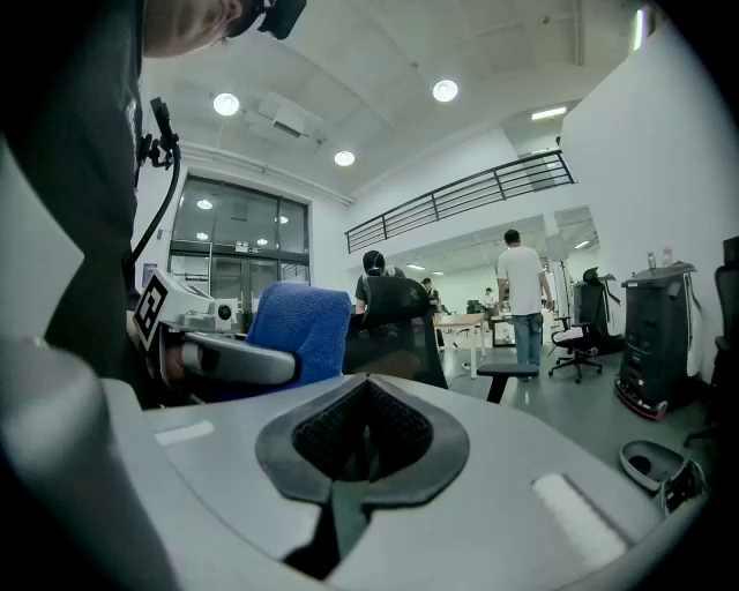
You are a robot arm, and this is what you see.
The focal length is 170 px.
> Which one is farther, camera-wise: the cloth seen at (299, 328) or the spot at pixel (331, 209)? Return JSON.
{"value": "spot at pixel (331, 209)"}
> Which one is deeper in the image, the spot at pixel (484, 216) or the chair seen at (397, 328)? Return JSON.
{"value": "spot at pixel (484, 216)"}
> Estimate the distance between the camera and the spot at pixel (255, 178). [feet] Return JSON.
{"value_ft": 11.9}
> Estimate, in the real 3D scene, the distance from the cloth seen at (299, 328) to the spot at pixel (424, 254). [feet] Return JSON.
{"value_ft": 16.3}
> Does the camera see the spot at pixel (319, 281) at a greater distance than the spot at pixel (464, 216)? Return JSON.
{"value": true}
> From the camera, how far is the spot at pixel (425, 150), in feet? Return JSON.
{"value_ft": 12.5}
> Checking: how far is the chair seen at (397, 328) from the spot at pixel (331, 209), in feet? Return JSON.
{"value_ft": 18.8}
